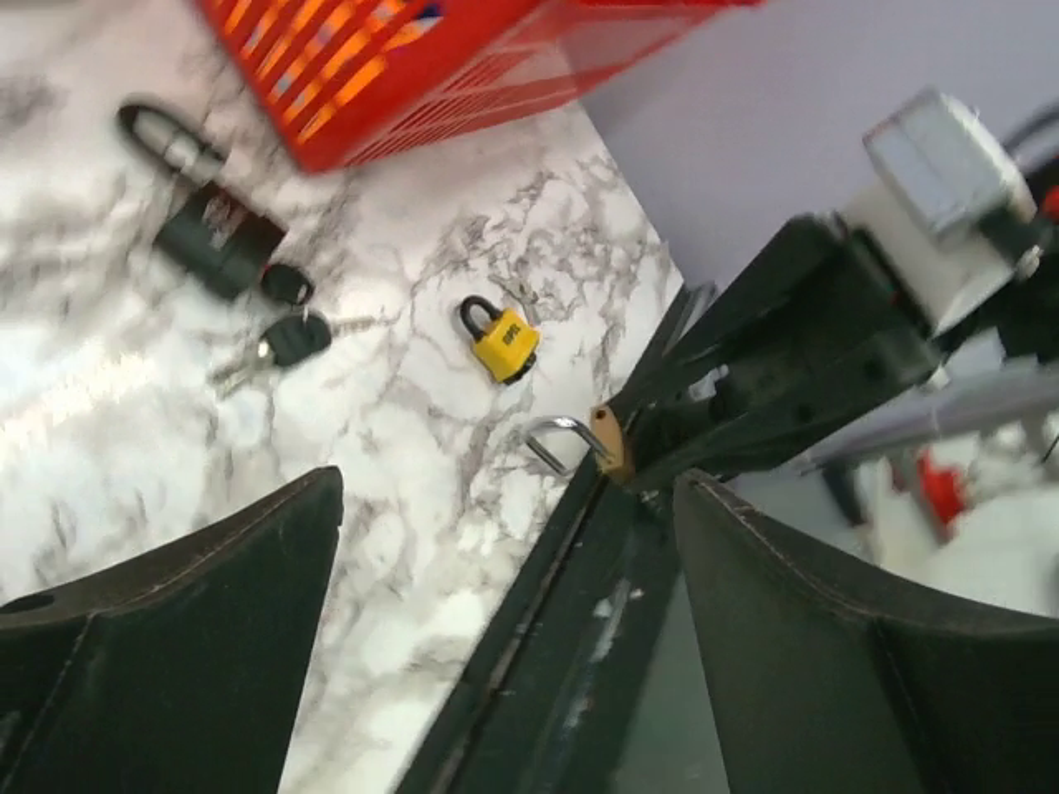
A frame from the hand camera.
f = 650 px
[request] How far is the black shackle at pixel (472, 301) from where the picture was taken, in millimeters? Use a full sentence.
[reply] The camera sees the black shackle at pixel (472, 301) at a depth of 488 mm.
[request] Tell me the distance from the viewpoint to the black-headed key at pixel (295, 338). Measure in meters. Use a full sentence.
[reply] From the viewpoint of this photo, the black-headed key at pixel (295, 338) is 0.361 m away.
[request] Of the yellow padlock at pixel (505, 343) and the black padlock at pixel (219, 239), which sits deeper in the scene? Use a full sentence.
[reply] Comparing how far the yellow padlock at pixel (505, 343) and the black padlock at pixel (219, 239) are from the camera, the farther is the yellow padlock.
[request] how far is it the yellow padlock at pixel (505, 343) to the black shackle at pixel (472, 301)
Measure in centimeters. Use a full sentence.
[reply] The 3D distance between the yellow padlock at pixel (505, 343) and the black shackle at pixel (472, 301) comes to 4.2 cm.
